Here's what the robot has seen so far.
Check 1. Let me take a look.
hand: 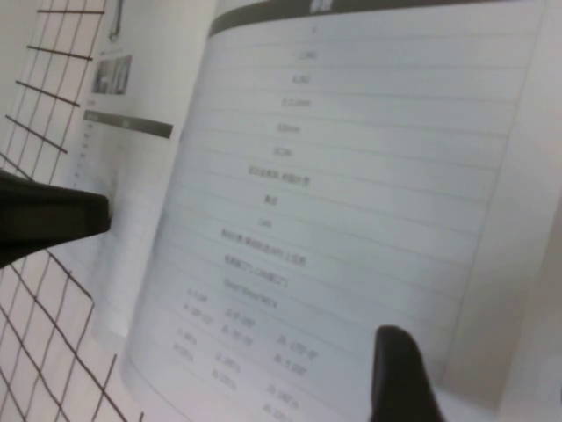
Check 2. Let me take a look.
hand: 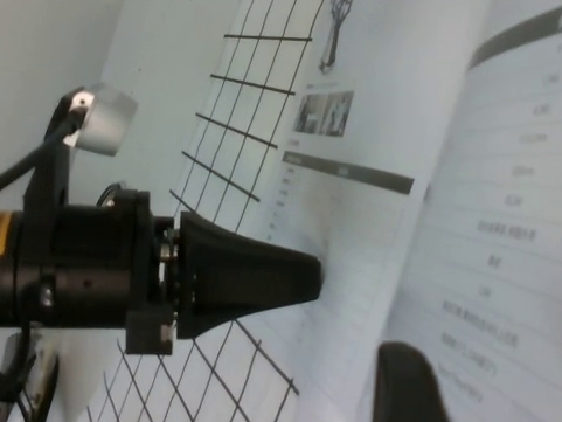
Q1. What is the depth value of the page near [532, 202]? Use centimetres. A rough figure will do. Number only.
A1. 26

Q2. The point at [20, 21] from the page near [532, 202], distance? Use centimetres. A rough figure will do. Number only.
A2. 102

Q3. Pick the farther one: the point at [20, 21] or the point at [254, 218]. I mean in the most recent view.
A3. point at [20, 21]

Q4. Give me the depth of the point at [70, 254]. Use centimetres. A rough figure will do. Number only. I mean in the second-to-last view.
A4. 38

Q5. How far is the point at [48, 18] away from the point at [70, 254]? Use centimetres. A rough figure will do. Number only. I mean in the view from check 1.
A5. 31

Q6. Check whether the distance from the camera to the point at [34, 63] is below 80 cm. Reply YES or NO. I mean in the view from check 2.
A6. NO

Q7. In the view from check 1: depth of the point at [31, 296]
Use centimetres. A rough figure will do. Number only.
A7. 43

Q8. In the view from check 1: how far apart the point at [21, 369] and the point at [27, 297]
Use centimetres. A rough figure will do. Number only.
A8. 6

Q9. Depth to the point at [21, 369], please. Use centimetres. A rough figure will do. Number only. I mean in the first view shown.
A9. 43

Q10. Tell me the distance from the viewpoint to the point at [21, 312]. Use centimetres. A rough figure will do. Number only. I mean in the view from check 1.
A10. 44

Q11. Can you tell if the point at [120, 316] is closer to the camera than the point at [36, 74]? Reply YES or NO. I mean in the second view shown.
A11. YES

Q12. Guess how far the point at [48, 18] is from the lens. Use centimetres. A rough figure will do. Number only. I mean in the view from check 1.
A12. 56

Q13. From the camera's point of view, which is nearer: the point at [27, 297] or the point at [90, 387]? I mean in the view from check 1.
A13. point at [90, 387]

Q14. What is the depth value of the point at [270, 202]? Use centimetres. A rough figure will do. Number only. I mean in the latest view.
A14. 47

